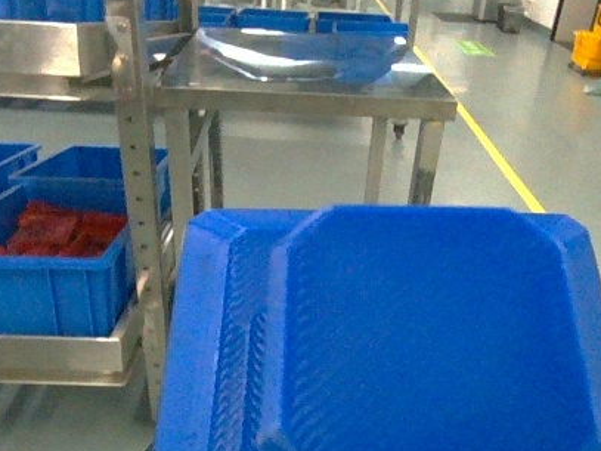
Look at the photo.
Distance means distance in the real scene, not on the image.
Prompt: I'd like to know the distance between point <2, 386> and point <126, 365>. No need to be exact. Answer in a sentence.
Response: Point <126, 365> lies at a distance from point <2, 386> of about 0.55 metres.

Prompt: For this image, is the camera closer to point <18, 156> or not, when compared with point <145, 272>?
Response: no

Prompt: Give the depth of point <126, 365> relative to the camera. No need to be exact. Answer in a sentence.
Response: The range from the camera to point <126, 365> is 1.13 metres.

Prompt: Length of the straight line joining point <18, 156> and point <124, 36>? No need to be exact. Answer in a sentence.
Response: The straight-line distance between point <18, 156> and point <124, 36> is 0.94 metres.

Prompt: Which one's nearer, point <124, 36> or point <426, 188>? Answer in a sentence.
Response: Weighing point <124, 36> against point <426, 188> for camera distance, the nearer is point <124, 36>.

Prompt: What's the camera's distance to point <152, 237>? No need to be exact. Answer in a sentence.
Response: From where the picture was taken, point <152, 237> is about 1.13 metres away.

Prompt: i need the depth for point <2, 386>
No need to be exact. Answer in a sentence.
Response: Looking through the camera, point <2, 386> is about 1.48 metres away.

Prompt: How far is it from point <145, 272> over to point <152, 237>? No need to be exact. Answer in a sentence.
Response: Point <145, 272> and point <152, 237> sit about 0.08 metres from each other.

